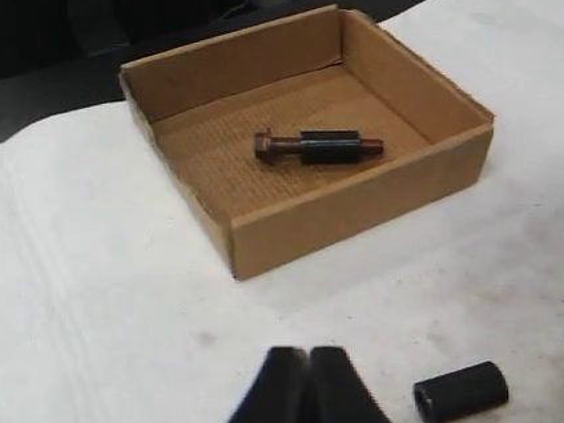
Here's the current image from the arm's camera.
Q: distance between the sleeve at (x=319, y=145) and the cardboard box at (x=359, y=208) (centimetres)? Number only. 6
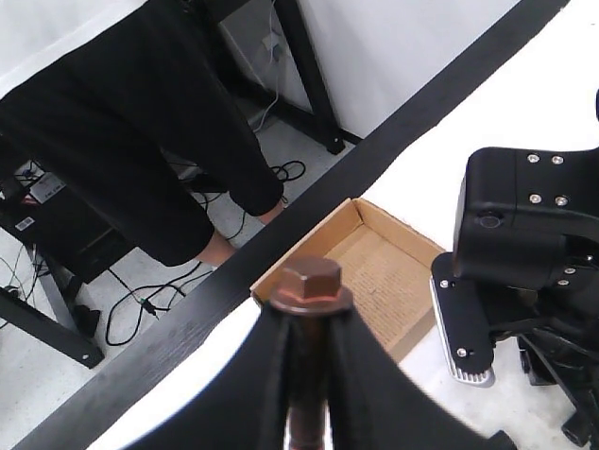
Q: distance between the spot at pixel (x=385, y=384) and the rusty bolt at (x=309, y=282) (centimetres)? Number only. 3
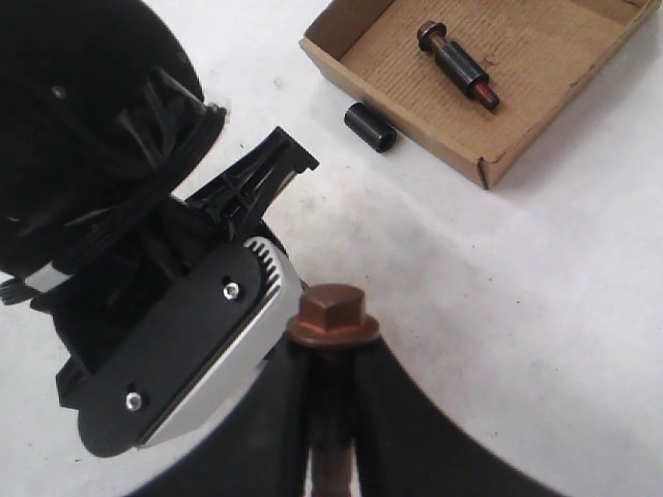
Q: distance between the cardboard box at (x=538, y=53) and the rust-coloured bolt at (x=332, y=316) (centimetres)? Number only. 28
